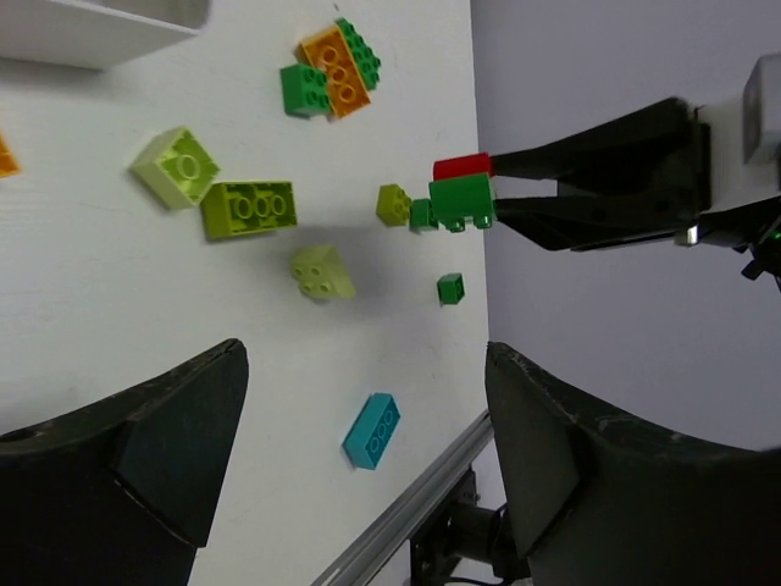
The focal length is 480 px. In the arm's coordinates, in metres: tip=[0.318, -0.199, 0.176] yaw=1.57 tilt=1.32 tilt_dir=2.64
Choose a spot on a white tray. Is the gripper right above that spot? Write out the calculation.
White tray: at (79, 33)
Going straight down, the gripper lands at: (69, 352)
Offset right in the picture ≈ -0.035 m (measured parallel to the ground, though from here the point appears right of the landing spot)
Offset up in the picture ≈ 0.124 m
Picture right, in the arm's axes = (cos(yaw), sin(yaw)) = (cos(1.57), sin(1.57)) = (0.001, 1.000)
Picture up, in the arm's axes = (-sin(yaw), cos(yaw)) = (-1.000, 0.001)
Move = offset right × picture right + offset up × picture up = -0.035 × (0.001, 1.000) + 0.124 × (-1.000, 0.001) = (-0.124, -0.035) m
Goal = tip + move = (0.318, -0.199) + (-0.124, -0.035) = (0.194, -0.234) m
Distance to move = √((-0.124)² + (-0.035)²) = 0.129 m
Lined up (within 0.02 m)? 0.129 ≥ 0.02, so no
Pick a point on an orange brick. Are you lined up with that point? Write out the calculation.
Orange brick: at (326, 51)
Going straight down, the gripper lands at: (69, 352)
Offset right in the picture ≈ 0.156 m
Offset up in the picture ≈ 0.239 m
Picture right, in the arm's axes = (cos(yaw), sin(yaw)) = (cos(1.57), sin(1.57)) = (0.001, 1.000)
Picture up, in the arm's axes = (-sin(yaw), cos(yaw)) = (-1.000, 0.001)
Move = offset right × picture right + offset up × picture up = 0.156 × (0.001, 1.000) + 0.239 × (-1.000, 0.001) = (-0.239, 0.156) m
Goal = tip + move = (0.318, -0.199) + (-0.239, 0.156) = (0.079, -0.043) m
Distance to move = √((-0.239)² + 0.156²) = 0.285 m
Lined up (within 0.02 m)? 0.285 ≥ 0.02, so no
